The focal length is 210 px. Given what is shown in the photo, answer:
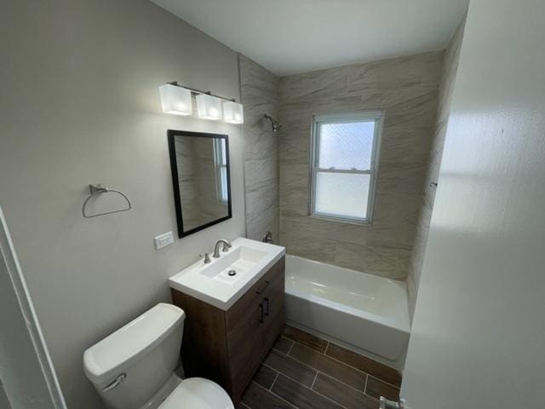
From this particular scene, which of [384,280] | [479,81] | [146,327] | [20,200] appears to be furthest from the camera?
[384,280]

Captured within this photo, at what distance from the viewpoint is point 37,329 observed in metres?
0.30

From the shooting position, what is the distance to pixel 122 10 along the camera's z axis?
3.41 ft

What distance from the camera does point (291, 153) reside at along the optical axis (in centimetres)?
254

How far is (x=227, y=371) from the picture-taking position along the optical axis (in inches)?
51.4

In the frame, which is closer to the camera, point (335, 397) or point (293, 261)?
point (335, 397)

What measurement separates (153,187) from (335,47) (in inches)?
70.3

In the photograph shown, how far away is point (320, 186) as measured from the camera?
8.43ft

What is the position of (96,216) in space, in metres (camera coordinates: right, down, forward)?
(-0.85, 0.06, 1.01)

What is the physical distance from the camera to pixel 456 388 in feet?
1.39

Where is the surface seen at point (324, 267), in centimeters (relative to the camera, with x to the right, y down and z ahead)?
(64, 79, 260)

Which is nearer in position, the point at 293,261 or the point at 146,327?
the point at 146,327

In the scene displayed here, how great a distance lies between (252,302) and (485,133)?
1.41 m

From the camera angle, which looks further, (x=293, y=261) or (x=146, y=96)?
(x=293, y=261)

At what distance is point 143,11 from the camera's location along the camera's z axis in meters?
1.13

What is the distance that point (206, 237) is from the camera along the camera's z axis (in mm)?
1683

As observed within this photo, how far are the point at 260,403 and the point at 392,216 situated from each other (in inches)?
76.9

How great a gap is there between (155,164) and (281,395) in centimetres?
177

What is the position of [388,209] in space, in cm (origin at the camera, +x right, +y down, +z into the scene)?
(121, 5, 218)

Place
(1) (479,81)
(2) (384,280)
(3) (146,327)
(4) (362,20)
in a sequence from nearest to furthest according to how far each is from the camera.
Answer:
1. (1) (479,81)
2. (3) (146,327)
3. (4) (362,20)
4. (2) (384,280)

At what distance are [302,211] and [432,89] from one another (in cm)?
169

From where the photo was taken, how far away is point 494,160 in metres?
0.38

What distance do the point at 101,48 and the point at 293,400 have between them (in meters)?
2.33
